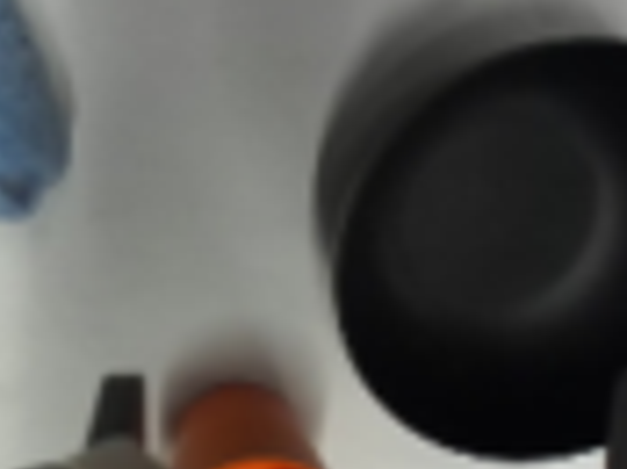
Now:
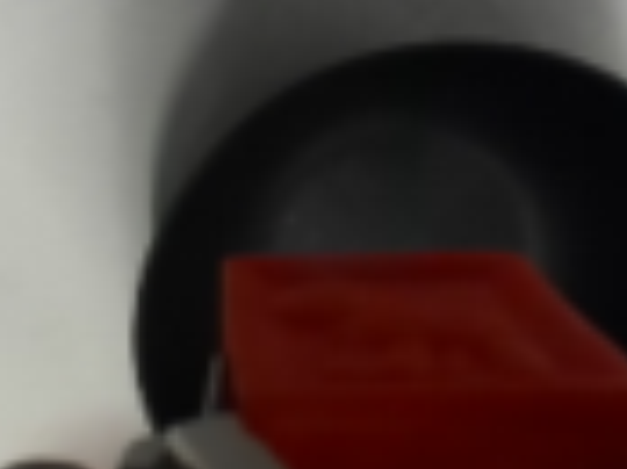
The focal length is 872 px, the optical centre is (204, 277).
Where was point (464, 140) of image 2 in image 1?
[566, 121]
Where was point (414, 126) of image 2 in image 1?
[531, 105]
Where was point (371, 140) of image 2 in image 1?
[498, 113]
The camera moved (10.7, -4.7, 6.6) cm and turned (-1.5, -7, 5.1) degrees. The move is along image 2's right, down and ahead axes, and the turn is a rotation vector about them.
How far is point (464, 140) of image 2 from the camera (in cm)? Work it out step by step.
Match in image 1: (566, 121)
Lens distortion: small
Corrected for the turn = (566, 121) rotated by (1.5, 7, -5.1) degrees = (683, 48)
Shift in x = 683 - 464 = 219 px
Pixels from centre = 683 - 204 = 479 px
Depth = (focal length · move right - pixels from centre · move ahead) / shift = (872 · 10.7 - 479 · 6.6) / 219 = (9330.4 - 3161.4) / 219 = 6169 / 219 = 28.2 cm
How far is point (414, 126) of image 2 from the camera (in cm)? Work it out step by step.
Match in image 1: (531, 105)
Lens distortion: small
Corrected for the turn = (531, 105) rotated by (1.5, 7, -5.1) degrees = (642, 36)
Shift in x = 642 - 414 = 228 px
Pixels from centre = 642 - 204 = 438 px
Depth = (focal length · move right - pixels from centre · move ahead) / shift = (872 · 10.7 - 438 · 6.6) / 228 = (9330.4 - 2890.8) / 228 = 6439.6 / 228 = 28.2 cm
